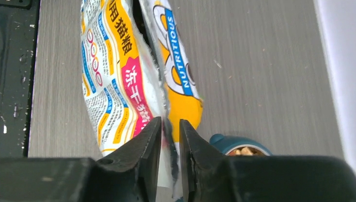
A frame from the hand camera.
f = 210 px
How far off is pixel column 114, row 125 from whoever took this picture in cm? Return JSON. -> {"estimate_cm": 21.4}
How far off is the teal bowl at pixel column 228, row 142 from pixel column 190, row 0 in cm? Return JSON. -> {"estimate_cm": 34.0}
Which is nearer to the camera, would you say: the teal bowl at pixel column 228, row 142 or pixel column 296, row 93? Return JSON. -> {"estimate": "teal bowl at pixel column 228, row 142"}
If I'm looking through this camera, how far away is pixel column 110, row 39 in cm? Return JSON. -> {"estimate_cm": 21.2}
